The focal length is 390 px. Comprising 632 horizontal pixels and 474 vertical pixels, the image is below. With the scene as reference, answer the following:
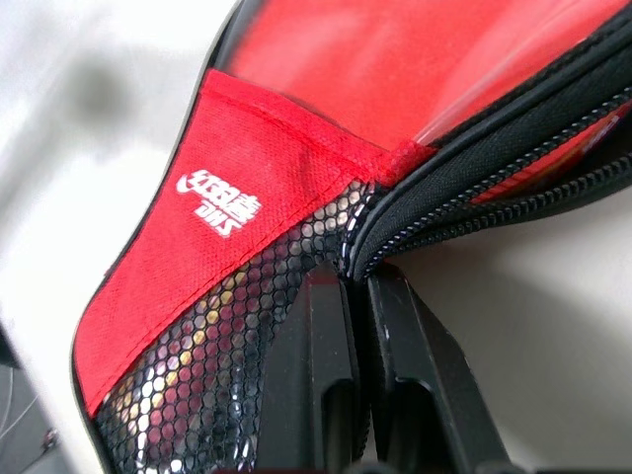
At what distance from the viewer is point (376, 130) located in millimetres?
106

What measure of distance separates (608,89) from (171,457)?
0.407 feet

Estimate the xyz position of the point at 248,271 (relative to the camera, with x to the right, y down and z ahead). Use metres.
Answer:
(-0.016, 0.009, 0.106)

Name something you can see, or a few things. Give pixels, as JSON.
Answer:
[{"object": "mesh pocket", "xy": [248, 327]}]

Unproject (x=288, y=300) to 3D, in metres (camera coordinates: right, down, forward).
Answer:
(-0.005, 0.016, 0.098)

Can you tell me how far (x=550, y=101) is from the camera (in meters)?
0.066

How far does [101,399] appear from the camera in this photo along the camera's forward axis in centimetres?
12.1

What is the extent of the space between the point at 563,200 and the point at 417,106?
0.042 m

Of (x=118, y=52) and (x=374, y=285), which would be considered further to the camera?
(x=118, y=52)

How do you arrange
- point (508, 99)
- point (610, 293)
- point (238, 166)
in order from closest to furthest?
point (508, 99), point (610, 293), point (238, 166)

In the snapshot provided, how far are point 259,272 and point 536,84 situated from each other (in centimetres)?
7.4

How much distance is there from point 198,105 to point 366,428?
0.117 m

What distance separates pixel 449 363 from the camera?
6.4cm

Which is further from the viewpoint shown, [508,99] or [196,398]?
[196,398]

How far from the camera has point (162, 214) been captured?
132mm

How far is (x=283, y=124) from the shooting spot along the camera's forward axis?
0.114 metres

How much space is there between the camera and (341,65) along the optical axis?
0.119 meters

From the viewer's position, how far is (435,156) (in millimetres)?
76
